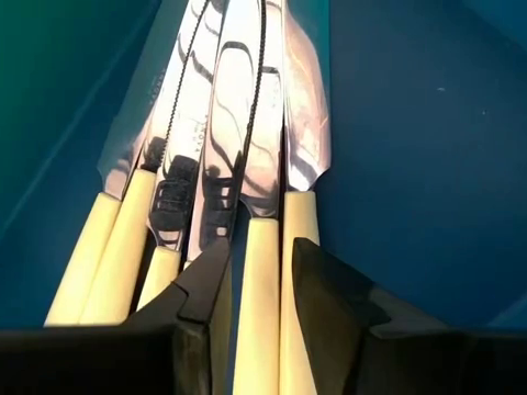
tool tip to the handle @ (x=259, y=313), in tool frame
0.001 m left, 0.024 m down and 0.005 m forward in the hand's frame.
